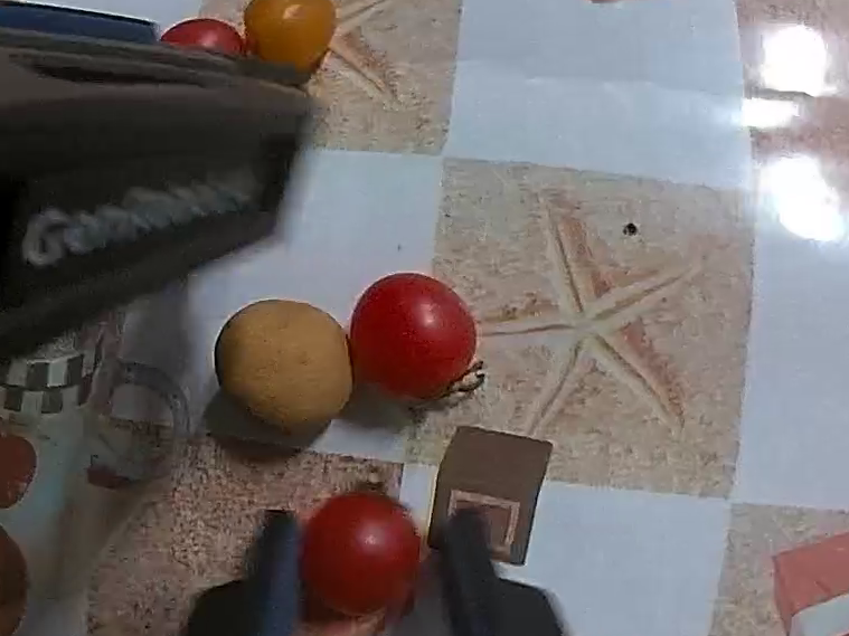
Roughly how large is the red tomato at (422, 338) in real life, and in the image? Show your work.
True span: about 2.2 cm
Edge pixels: (352, 315), (473, 356)
Span in pixels = sqrt((473 - 352)^2 + (356 - 315)^2) = 128 px
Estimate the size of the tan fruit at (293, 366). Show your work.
True span: about 2.4 cm
Edge pixels: (215, 366), (349, 366)
Span in pixels = 349 - 215 = 134 px
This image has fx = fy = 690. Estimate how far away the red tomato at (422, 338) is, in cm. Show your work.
Distance from the camera = focal length * true span / span in pixels = 690 * 2.2 / 128 = 11.9 cm
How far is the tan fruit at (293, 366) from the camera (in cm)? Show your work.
Distance from the camera = focal length * true span / span in pixels = 690 * 2.4 / 134 = 12.4 cm
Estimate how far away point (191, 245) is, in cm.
6.3
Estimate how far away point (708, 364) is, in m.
0.124
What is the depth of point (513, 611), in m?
0.092
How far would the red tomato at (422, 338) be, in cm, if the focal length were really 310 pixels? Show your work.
Distance from the camera = focal length * true span / span in pixels = 310 * 2.2 / 128 = 5.3 cm
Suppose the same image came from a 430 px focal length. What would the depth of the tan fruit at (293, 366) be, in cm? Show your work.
Distance from the camera = focal length * true span / span in pixels = 430 * 2.4 / 134 = 7.7 cm
